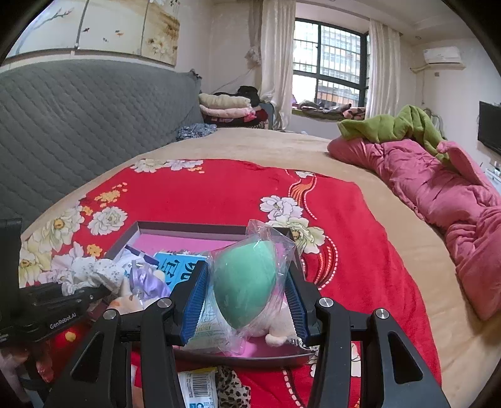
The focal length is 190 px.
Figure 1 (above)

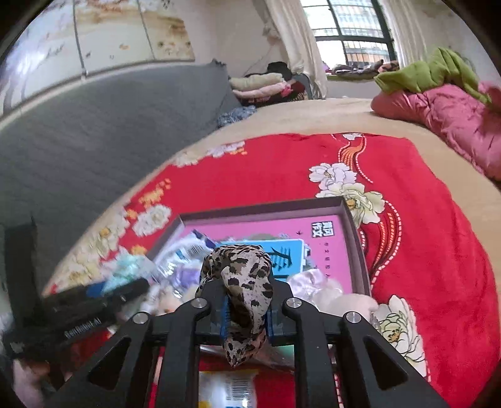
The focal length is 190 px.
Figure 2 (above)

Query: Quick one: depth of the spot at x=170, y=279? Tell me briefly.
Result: 0.208 m or so.
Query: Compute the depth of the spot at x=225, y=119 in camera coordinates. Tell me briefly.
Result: Estimated at 1.259 m.
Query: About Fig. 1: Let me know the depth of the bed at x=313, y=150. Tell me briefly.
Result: About 1.045 m.
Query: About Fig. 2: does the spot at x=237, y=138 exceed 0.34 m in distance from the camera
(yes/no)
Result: Yes.
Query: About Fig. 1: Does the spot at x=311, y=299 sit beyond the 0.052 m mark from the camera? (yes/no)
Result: Yes.
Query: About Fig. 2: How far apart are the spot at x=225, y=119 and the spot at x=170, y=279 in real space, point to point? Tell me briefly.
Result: Around 1.298 m.
